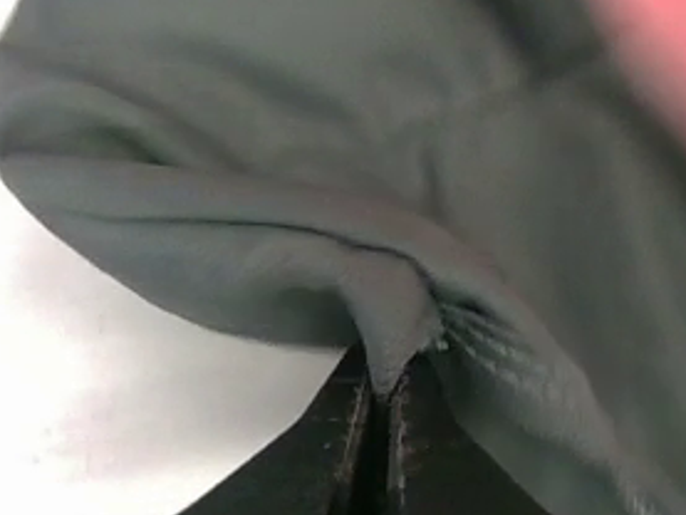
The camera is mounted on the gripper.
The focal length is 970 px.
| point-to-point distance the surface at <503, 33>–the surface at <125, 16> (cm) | 7.9 |
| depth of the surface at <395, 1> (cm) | 20.5 |
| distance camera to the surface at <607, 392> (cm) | 20.3 |
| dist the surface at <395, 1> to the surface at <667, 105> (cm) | 6.4 |
